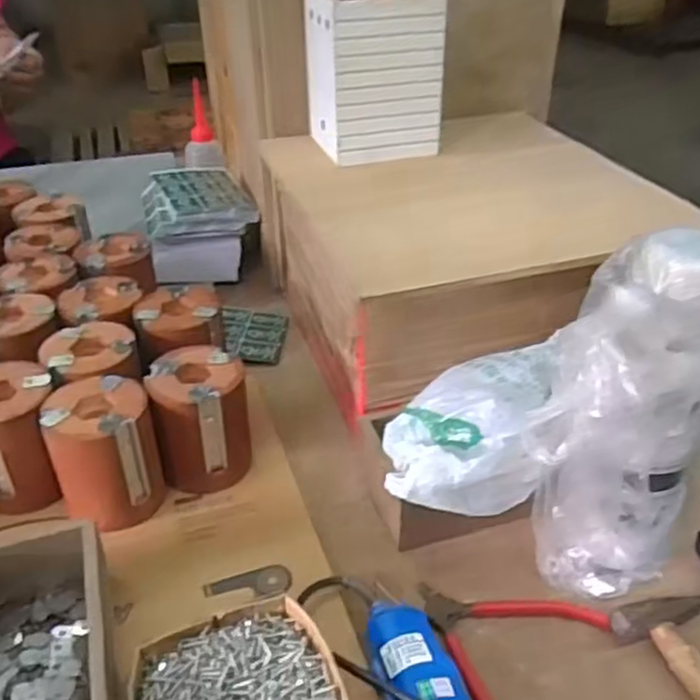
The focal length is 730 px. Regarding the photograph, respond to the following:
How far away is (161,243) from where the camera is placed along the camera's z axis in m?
0.882

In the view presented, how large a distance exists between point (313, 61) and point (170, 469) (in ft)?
1.379

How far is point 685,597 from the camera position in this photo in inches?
20.99

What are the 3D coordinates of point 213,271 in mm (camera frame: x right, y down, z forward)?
(-169, -97, 902)

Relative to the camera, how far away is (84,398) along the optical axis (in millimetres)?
573

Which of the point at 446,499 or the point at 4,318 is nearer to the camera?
the point at 446,499

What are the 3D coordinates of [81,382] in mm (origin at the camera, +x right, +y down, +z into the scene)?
(-214, 26, 585)

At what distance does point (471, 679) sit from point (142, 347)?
1.256ft

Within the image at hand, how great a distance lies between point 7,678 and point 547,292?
1.579 ft

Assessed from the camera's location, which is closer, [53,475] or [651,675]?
[651,675]

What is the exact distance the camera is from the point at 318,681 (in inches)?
16.62

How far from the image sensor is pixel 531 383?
0.554m

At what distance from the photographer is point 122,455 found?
55.3 centimetres

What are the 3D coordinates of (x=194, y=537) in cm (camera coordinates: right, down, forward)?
(-12.3, 14.8, 57.3)

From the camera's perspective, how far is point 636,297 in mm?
358

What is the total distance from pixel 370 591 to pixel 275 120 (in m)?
0.502

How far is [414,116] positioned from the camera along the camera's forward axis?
2.318 feet

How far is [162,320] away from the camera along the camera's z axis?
0.663 meters

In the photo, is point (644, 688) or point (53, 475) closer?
point (644, 688)

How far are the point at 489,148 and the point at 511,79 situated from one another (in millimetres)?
147

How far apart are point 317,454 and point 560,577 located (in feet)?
0.766

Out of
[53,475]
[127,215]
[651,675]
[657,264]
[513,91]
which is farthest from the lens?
[127,215]

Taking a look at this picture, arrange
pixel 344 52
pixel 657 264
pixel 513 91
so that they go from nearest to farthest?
1. pixel 657 264
2. pixel 344 52
3. pixel 513 91
